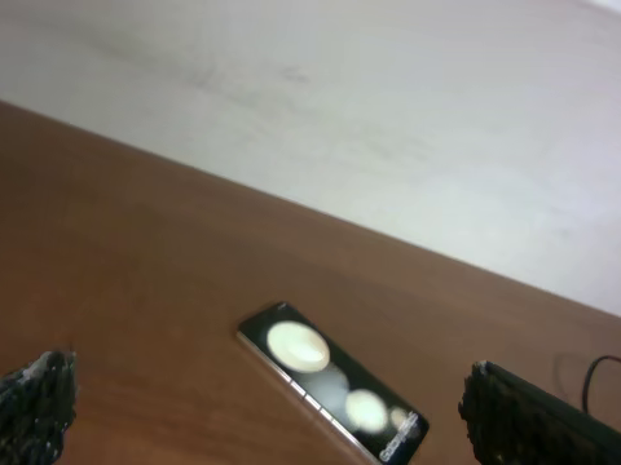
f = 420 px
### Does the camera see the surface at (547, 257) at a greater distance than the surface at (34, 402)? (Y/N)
Y

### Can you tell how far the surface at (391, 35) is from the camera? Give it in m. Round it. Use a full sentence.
The estimated depth of the surface at (391, 35) from the camera is 0.53 metres.

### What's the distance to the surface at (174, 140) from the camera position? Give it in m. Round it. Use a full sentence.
The distance between the camera and the surface at (174, 140) comes out to 0.60 metres.

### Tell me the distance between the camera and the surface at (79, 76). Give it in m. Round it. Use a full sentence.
The distance between the lens and the surface at (79, 76) is 0.56 metres.

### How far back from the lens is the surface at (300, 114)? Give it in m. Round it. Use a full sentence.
The surface at (300, 114) sits 0.58 metres from the camera.

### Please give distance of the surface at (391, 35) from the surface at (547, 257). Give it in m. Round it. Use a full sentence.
In the real scene, the surface at (391, 35) and the surface at (547, 257) are separated by 0.41 metres, point to point.

